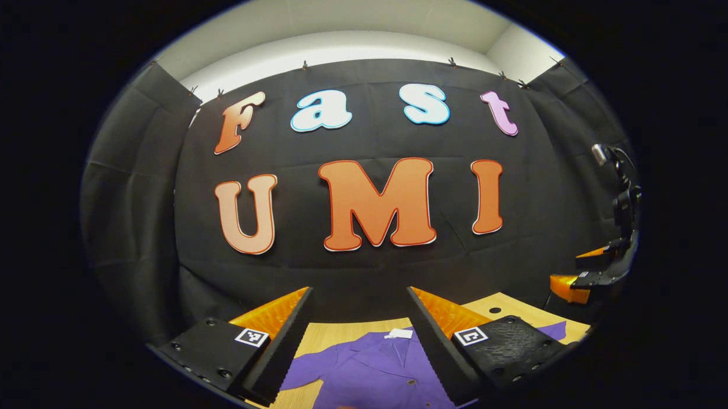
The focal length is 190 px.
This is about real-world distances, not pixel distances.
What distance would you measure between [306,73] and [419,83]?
0.50m

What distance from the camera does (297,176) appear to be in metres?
0.60

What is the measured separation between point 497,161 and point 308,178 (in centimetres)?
69.1

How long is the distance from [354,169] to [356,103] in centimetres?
29.8

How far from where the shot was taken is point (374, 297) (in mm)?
601

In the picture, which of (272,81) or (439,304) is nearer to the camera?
(439,304)

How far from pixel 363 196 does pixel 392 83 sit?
1.772 ft

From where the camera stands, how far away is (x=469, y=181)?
56.5 cm

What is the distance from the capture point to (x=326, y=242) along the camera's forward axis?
58.2cm

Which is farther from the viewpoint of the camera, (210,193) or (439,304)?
(210,193)

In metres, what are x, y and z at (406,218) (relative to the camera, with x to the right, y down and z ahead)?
(0.133, 0.049, 0.571)

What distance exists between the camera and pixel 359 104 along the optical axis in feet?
1.98

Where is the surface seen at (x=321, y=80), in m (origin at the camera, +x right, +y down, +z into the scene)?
(-0.174, -0.607, 0.623)

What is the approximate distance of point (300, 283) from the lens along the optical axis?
23.45 inches

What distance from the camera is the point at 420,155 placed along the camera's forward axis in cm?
57.7

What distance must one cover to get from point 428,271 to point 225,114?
1.21 m

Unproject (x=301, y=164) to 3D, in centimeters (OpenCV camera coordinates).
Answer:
(-21.1, -15.8, 60.3)

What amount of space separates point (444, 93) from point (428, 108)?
0.14 meters

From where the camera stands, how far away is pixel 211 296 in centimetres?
57.8

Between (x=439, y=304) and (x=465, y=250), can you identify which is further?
(x=465, y=250)

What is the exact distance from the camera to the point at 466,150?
56.9 cm
